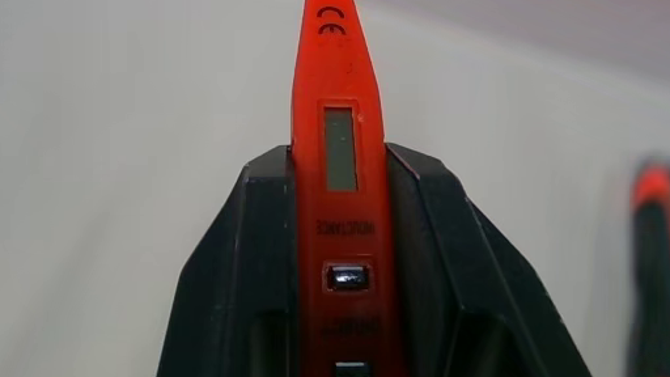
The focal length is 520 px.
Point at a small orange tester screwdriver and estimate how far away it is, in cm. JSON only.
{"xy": [333, 173], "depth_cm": 8.1}
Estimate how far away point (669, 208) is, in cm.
17.5
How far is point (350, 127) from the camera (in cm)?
8.6
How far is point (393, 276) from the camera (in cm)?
7.4
